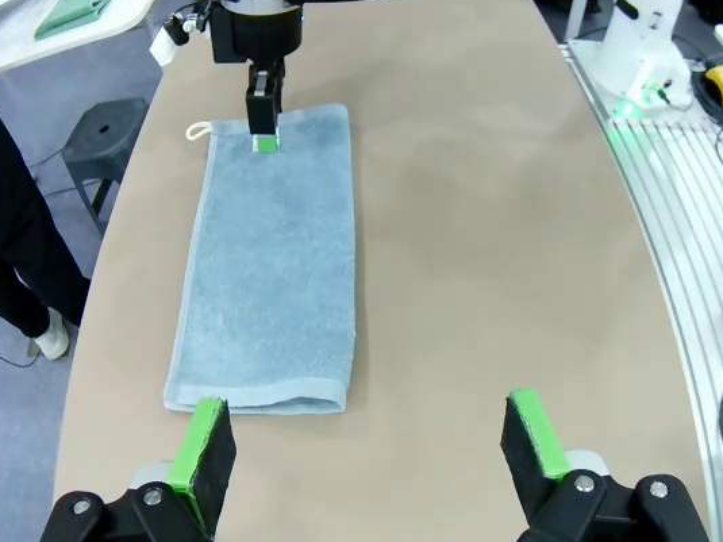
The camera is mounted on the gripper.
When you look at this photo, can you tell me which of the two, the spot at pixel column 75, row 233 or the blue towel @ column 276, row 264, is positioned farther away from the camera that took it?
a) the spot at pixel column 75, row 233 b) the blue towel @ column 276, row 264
a)
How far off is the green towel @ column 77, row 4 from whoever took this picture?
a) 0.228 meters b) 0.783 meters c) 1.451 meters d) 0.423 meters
b)
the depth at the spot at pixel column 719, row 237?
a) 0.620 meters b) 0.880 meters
a)
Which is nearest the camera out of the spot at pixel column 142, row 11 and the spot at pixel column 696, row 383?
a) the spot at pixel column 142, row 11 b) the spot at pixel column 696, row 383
b)
